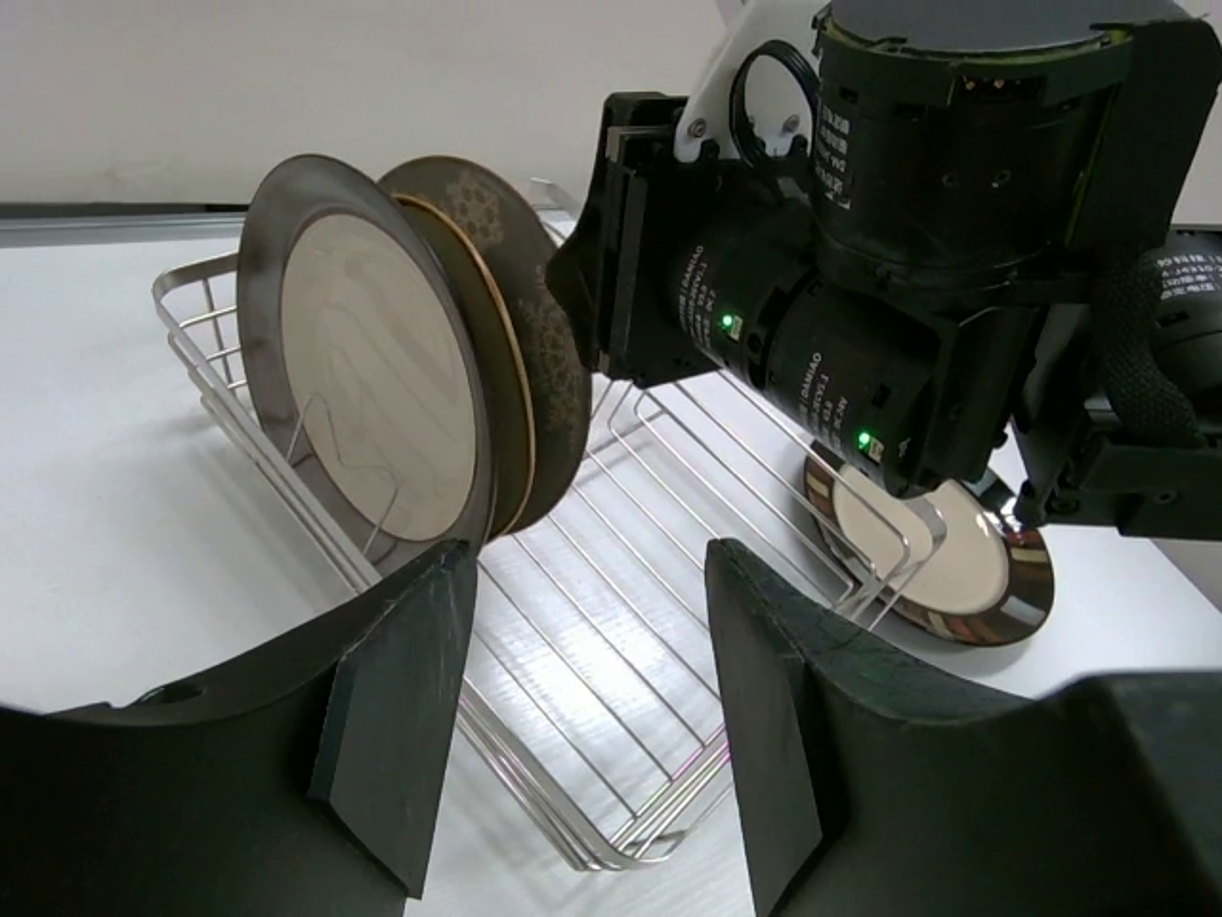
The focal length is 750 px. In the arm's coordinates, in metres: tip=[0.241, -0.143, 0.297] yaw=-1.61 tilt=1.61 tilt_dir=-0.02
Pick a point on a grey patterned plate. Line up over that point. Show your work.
Grey patterned plate: at (545, 383)
Going straight down, the gripper lands at: (437, 883)
Error right in the picture ≈ 0.004 m
Error up in the picture ≈ 0.170 m
Picture right, in the arm's axes = (cos(yaw), sin(yaw)) = (cos(-1.61), sin(-1.61)) = (-0.039, -0.999)
Picture up, in the arm's axes = (-sin(yaw), cos(yaw)) = (0.999, -0.039)
Move = error right · picture right + error up · picture up = 0.004 · (-0.039, -0.999) + 0.170 · (0.999, -0.039) = (0.170, -0.011) m
New position = tip + move = (0.241, -0.143) + (0.170, -0.011) = (0.411, -0.154) m
Length of the move = √(0.170² + (-0.011)²) = 0.170 m
Lined up before the move (within 0.02 m)? 0.170 ≥ 0.02, so no
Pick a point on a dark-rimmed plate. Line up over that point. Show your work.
Dark-rimmed plate: at (373, 373)
Going straight down, the gripper lands at: (437, 883)
Error right in the picture ≈ -0.077 m
Error up in the picture ≈ 0.196 m
Picture right, in the arm's axes = (cos(yaw), sin(yaw)) = (cos(-1.61), sin(-1.61)) = (-0.039, -0.999)
Picture up, in the arm's axes = (-sin(yaw), cos(yaw)) = (0.999, -0.039)
Move = error right · picture right + error up · picture up = -0.077 · (-0.039, -0.999) + 0.196 · (0.999, -0.039) = (0.199, 0.069) m
New position = tip + move = (0.241, -0.143) + (0.199, 0.069) = (0.440, -0.074) m
Length of the move = √(0.199² + 0.069²) = 0.211 m
Lined up before the move (within 0.02 m)? 0.211 ≥ 0.02, so no
